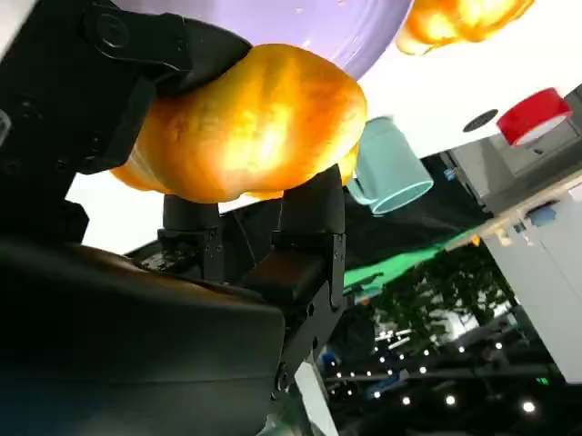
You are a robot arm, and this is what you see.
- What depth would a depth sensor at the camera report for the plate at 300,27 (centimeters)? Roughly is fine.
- around 24 cm
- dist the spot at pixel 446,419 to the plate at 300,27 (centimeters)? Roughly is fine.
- around 441 cm
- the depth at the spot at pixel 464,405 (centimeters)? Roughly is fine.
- around 374 cm
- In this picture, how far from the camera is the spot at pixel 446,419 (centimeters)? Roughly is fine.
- around 369 cm
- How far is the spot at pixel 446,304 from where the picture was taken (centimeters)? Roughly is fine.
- around 356 cm
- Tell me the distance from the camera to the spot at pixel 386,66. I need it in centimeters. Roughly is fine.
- around 32 cm
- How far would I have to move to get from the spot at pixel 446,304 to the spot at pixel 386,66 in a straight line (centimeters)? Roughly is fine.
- around 369 cm
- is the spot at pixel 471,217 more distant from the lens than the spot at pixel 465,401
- no
